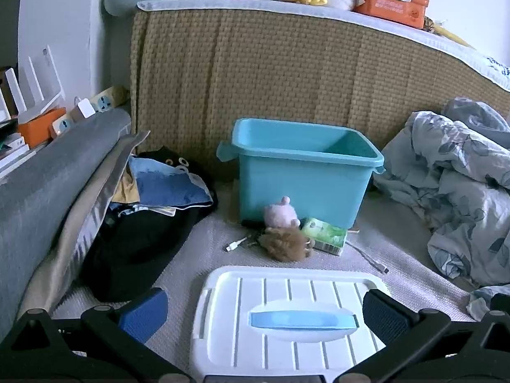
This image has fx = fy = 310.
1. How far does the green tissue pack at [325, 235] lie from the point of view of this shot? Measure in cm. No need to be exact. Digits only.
51
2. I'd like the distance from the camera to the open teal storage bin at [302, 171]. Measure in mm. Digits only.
493
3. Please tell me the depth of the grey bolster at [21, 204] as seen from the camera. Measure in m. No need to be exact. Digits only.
0.27
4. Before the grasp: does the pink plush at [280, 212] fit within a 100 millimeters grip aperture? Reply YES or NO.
YES
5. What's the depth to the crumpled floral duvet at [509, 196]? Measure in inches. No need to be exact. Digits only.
17
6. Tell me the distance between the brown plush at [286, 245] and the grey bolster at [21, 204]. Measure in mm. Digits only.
367
